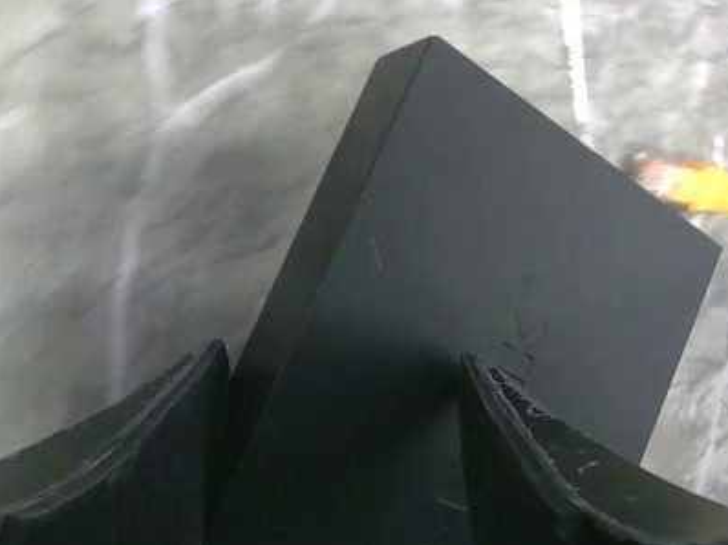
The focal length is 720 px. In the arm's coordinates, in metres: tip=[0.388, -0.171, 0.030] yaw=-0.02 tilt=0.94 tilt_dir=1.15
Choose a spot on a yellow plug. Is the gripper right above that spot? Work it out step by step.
Yellow plug: at (694, 185)
Where the gripper would land: (344, 367)
Gap right in the picture ≈ 0.119 m
Gap up in the picture ≈ 0.045 m
Picture right, in the arm's axes = (cos(yaw), sin(yaw)) = (cos(-0.02), sin(-0.02)) = (1.000, -0.020)
Picture up, in the arm's axes = (-sin(yaw), cos(yaw)) = (0.020, 1.000)
Move = gap right × picture right + gap up × picture up = 0.119 × (1.000, -0.020) + 0.045 × (0.020, 1.000) = (0.120, 0.043) m
Goal = tip + move = (0.388, -0.171) + (0.120, 0.043) = (0.508, -0.128) m
Length of the move = √(0.120² + 0.043²) = 0.127 m
Lined up (within 0.02 m)? 0.127 ≥ 0.02, so no
